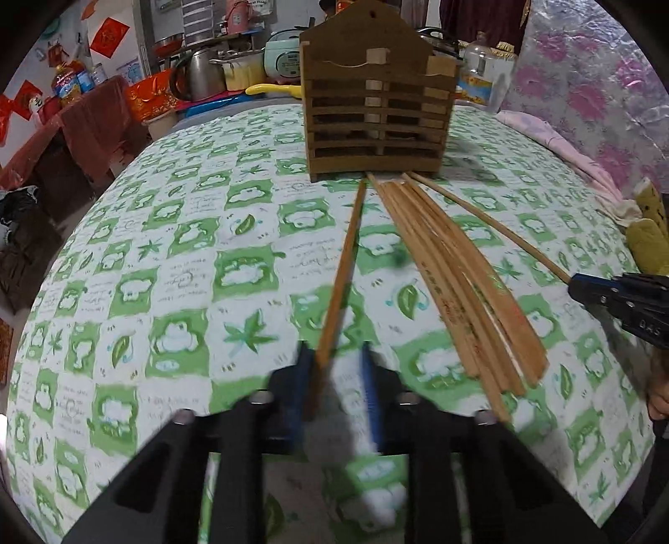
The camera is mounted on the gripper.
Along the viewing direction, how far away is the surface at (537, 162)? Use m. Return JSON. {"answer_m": 0.341}
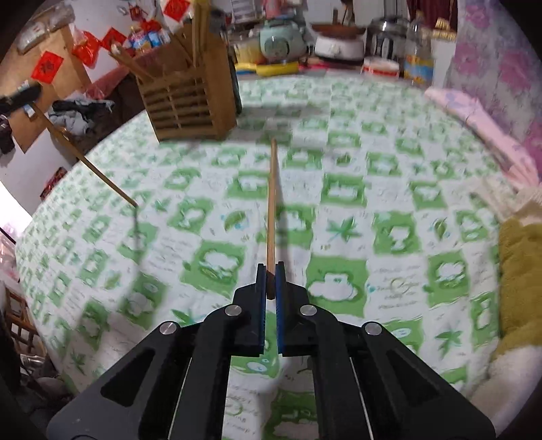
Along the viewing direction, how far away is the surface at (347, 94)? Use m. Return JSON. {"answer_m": 0.380}
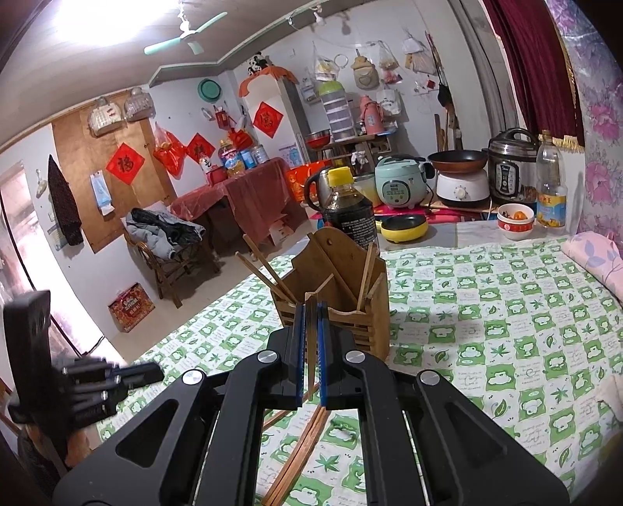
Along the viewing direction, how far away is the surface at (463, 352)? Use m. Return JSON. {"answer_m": 0.271}
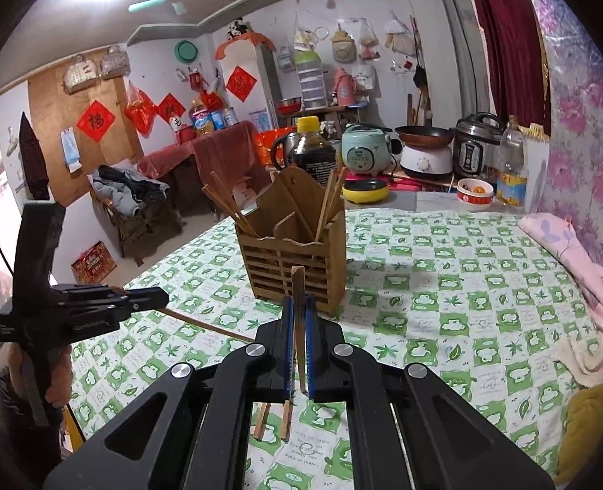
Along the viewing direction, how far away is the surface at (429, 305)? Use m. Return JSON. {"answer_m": 0.310}
